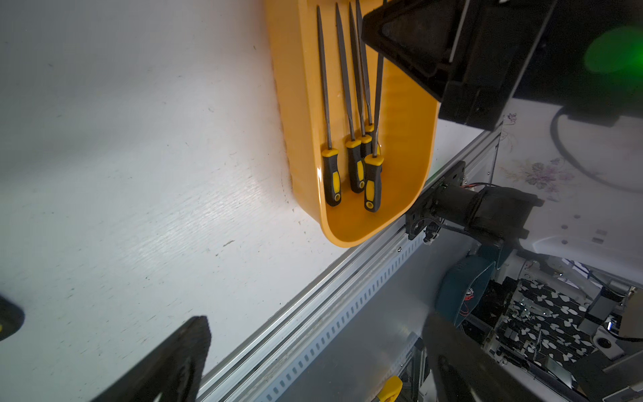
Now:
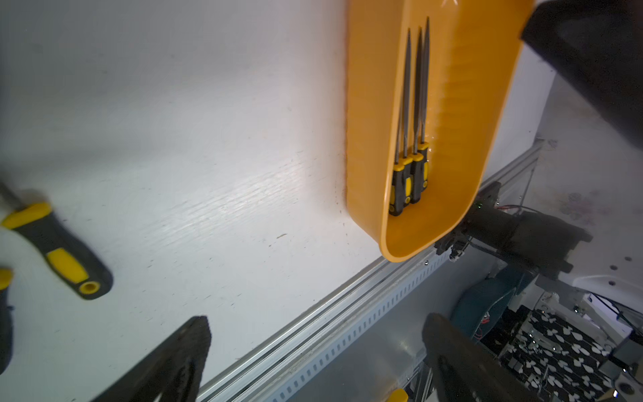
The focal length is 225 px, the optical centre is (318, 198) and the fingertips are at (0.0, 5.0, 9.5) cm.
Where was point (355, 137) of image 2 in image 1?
[289, 135]
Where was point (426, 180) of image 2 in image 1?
[380, 163]
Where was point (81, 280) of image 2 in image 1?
out of view
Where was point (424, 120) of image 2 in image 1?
[368, 101]
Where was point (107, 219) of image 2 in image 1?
[4, 252]
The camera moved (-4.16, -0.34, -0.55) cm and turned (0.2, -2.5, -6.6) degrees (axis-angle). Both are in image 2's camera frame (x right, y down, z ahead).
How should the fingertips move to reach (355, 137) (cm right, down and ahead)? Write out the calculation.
Match in image 1: (289, 135)
Lens distortion: small
Corrected for the turn = (289, 135) rotated by (-0.2, 2.5, 6.6) degrees = (306, 134)
Parallax in x = 306 - 355 = -49 px
Pixels from centre = 306 - 318 = -12 px
Depth = (focal length * move right - pixels from centre * move ahead) / parallax = (225 * (-4.16) - (-12) * (-0.55)) / (-49) = (-936 - 6.6) / (-49) = -942.6 / (-49) = 19.2 cm
Right of the camera ≈ 3.2 cm
Down from the camera ≈ -4.8 cm
From the fingertips = (right, down, depth) - fingertips = (3.2, -4.8, 19.2) - (0.0, 5.0, 9.5) = (3.2, -9.8, 9.7) cm
Is that point where the fingertips would close? no
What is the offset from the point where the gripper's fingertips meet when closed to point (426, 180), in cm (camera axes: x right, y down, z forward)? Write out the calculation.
Match in image 1: (380, 163)
Lens distortion: small
Corrected for the turn = (380, 163) rotated by (-0.2, 2.5, 6.6) degrees = (394, 171)
Parallax in x = 394 - 426 = -32 px
Pixels from centre = 394 - 318 = 76 px
Depth = (focal length * move right - pixels from centre * move ahead) / parallax = (225 * (-4.16) - 76 * (-0.55)) / (-32) = (-936 - (-41.8)) / (-32) = -894.2 / (-32) = 27.9 cm
Right of the camera ≈ 13.5 cm
Down from the camera ≈ -2.0 cm
From the fingertips = (right, down, depth) - fingertips = (13.5, -2.0, 27.9) - (0.0, 5.0, 9.5) = (13.5, -7.0, 18.4) cm
Is that point where the fingertips would close? no
